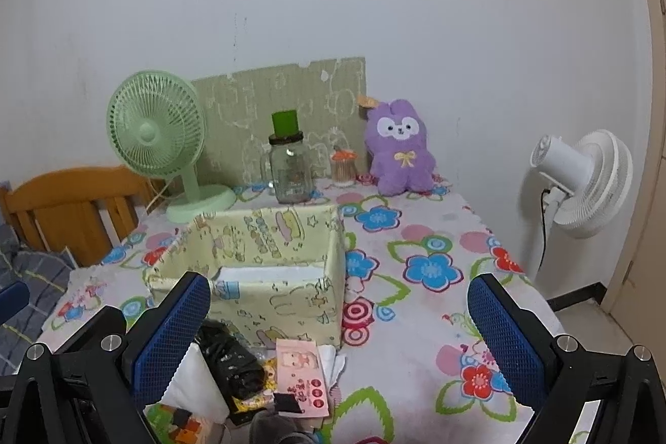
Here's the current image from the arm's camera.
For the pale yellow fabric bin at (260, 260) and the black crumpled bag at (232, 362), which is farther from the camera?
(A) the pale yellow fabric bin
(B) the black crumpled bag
A
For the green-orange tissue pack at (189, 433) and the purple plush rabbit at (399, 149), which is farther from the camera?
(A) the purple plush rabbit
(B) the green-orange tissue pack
A
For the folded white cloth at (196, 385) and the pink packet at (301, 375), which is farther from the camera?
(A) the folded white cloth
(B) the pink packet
B
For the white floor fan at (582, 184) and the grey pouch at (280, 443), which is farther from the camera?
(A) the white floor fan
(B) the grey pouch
A
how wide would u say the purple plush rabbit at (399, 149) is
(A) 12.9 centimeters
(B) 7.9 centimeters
A
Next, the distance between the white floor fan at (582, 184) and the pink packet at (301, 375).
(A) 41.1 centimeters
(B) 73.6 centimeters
B
